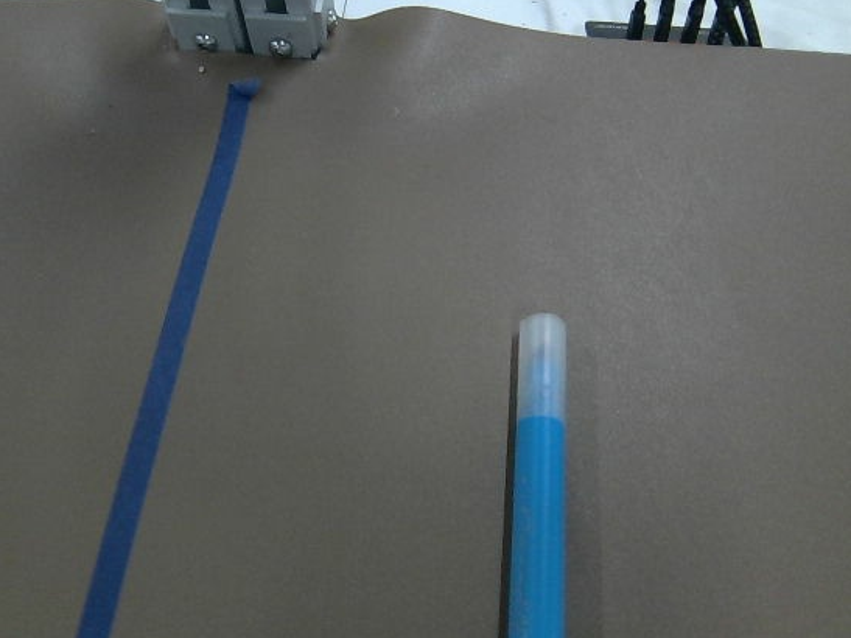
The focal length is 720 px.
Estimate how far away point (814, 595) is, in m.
0.209
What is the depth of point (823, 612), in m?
0.207
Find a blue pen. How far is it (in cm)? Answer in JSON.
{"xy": [537, 487], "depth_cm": 21.6}
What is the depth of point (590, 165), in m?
0.285
